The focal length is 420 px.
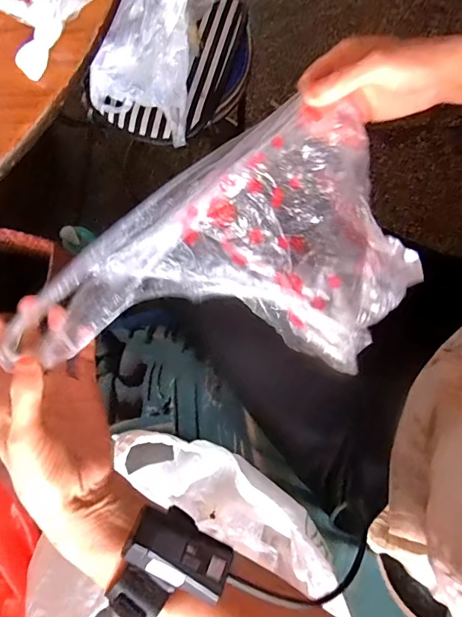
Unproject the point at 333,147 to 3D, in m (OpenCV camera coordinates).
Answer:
(0.089, -0.141, 0.355)

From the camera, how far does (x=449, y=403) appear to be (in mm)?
388

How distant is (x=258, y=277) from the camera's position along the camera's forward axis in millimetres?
328

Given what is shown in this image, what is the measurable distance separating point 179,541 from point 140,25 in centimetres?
65.6

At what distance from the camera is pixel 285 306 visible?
33.0cm

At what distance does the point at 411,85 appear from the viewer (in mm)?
347

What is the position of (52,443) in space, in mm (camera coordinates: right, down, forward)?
(-124, 93, 296)

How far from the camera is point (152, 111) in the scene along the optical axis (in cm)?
63.1

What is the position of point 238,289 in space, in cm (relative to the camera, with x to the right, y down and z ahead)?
(0.6, -1.6, 32.8)

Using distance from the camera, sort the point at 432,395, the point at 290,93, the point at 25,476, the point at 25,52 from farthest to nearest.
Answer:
1. the point at 290,93
2. the point at 432,395
3. the point at 25,52
4. the point at 25,476

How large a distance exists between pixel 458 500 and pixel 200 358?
14.21 inches

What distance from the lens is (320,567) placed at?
1.453ft

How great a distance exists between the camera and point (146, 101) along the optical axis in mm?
617

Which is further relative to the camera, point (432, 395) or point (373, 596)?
point (373, 596)

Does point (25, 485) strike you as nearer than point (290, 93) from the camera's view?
Yes

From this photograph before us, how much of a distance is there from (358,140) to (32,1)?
0.286 m

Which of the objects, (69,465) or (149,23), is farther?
(149,23)

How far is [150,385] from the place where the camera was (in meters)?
0.594

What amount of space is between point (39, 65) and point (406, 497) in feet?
1.643

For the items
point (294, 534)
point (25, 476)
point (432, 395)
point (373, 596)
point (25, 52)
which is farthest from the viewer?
point (373, 596)

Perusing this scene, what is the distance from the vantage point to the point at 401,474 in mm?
409

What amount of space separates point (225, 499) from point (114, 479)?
21.7 cm
